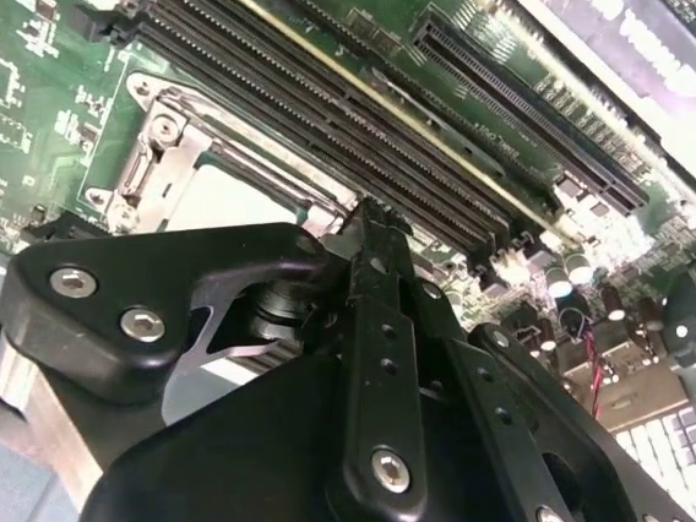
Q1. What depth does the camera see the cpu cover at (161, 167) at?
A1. 16.5 centimetres from the camera.

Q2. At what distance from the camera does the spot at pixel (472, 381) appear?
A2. 8.7 centimetres from the camera.

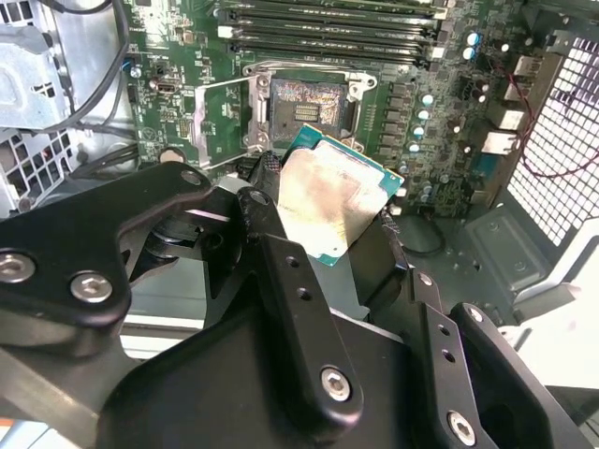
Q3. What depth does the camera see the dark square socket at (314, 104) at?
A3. 29.2 centimetres from the camera.

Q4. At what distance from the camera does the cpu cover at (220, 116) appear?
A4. 30.4 centimetres from the camera.

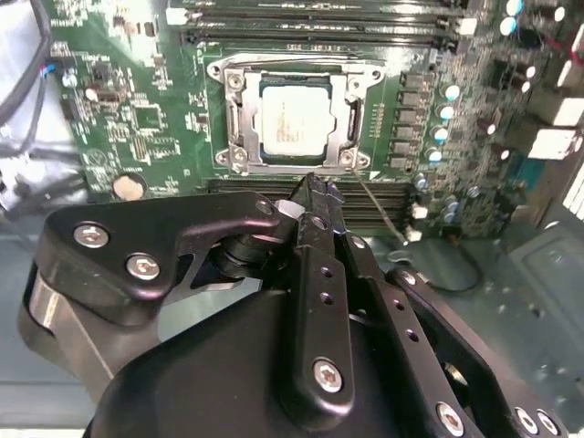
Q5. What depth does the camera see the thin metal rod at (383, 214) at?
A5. 25.9 centimetres from the camera.

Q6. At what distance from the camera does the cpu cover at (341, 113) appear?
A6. 21.8 centimetres from the camera.

